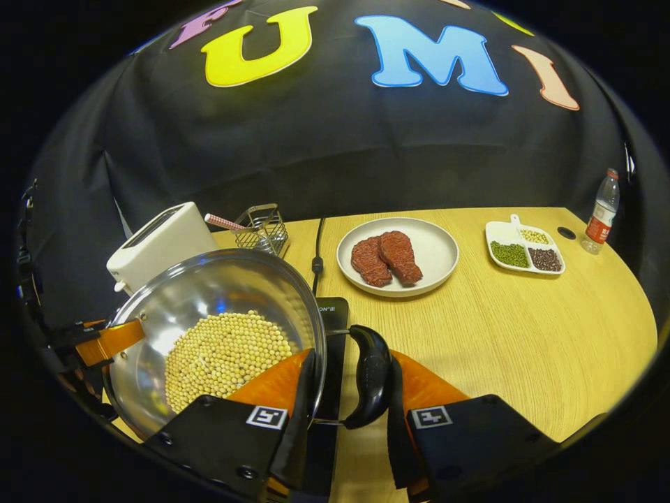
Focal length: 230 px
the pot at (x=213, y=287) range from camera (mm) = 244
the wooden table at (x=527, y=334) range from camera (mm) = 198
depth reading for the spot at pixel (x=187, y=246) (mm) = 344
the spot at pixel (x=465, y=280) depth from viewpoint (mm) = 313
less depth (the spot at pixel (x=323, y=149) vs the spot at pixel (x=313, y=270)) = spot at pixel (x=313, y=270)
the spot at pixel (x=264, y=343) camera distance (mm) = 199
camera range to the spot at pixel (x=445, y=215) (mm) = 483
